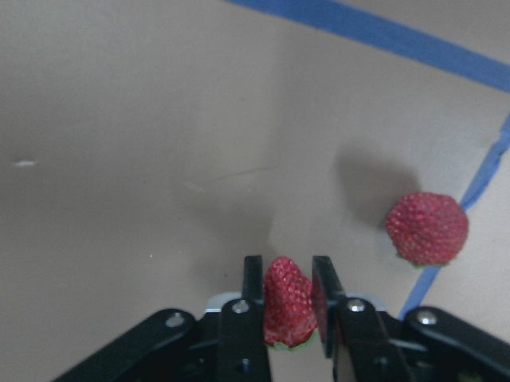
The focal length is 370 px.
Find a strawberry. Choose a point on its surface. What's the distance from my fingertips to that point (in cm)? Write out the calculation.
Where the fingertips would meet: at (288, 280), depth ≈ 15.9 cm
Strawberry: at (427, 226), depth ≈ 14.4 cm
Forward = object depth - fingertip depth = 14.4 - 15.9 = -1.5 cm
Right of the fingertips ≈ 5.2 cm
Down from the fingertips ≈ -2.4 cm
Straight-line distance = sqrt(forward^2 + right^2 + down^2) = sqrt((-1.5)^2 + 5.2^2 + (-2.4)^2) = 5.9 cm
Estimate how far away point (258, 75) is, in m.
0.134
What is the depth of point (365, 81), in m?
0.142
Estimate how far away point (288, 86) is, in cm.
13.7
